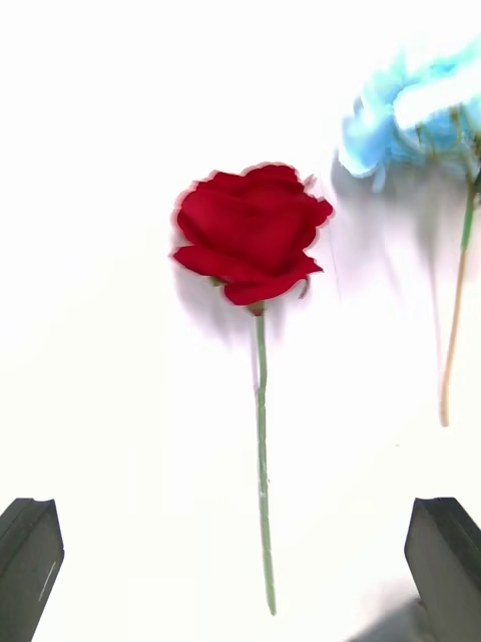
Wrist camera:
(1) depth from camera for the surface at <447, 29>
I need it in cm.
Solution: The distance from the camera to the surface at <447, 29> comes out to 28.3 cm.
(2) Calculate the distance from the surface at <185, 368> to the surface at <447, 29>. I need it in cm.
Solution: Between the surface at <185, 368> and the surface at <447, 29>, the distance is 30.8 cm.
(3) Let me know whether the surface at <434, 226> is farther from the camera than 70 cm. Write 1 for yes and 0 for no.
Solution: 0
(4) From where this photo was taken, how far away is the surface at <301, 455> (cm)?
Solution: The distance from the camera to the surface at <301, 455> is 31.0 cm.
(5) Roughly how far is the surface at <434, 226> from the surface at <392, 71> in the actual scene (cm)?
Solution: Straight-line distance, the surface at <434, 226> to the surface at <392, 71>: 12.9 cm.
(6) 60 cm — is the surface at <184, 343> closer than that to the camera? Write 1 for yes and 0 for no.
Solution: 1
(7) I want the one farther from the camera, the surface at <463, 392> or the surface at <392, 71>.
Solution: Out of the surface at <463, 392> and the surface at <392, 71>, the one further from the camera is the surface at <463, 392>.
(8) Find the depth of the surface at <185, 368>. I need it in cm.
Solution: From where the picture was taken, the surface at <185, 368> is about 26.3 cm away.
